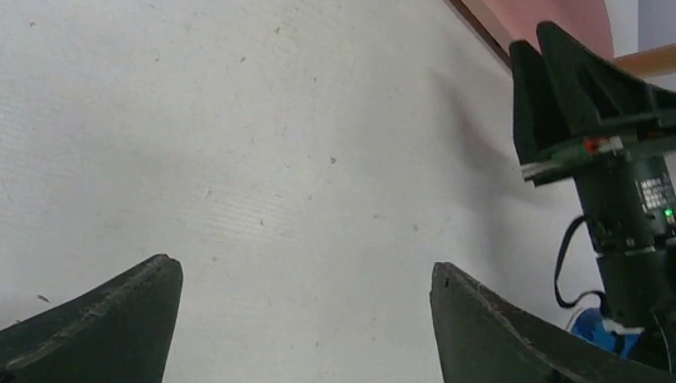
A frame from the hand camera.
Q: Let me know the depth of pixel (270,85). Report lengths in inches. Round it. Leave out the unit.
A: 13
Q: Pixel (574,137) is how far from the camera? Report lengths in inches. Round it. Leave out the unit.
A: 14
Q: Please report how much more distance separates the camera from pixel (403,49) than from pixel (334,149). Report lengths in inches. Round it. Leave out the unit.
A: 2
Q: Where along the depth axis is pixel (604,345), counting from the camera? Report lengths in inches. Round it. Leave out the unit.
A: 21
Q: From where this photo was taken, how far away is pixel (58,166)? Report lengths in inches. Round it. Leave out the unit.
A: 9
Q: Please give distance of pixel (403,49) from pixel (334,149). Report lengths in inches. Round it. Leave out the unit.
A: 4
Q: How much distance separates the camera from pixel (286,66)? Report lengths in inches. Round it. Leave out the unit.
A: 13
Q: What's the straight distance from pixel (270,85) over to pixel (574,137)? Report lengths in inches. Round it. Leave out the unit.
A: 8
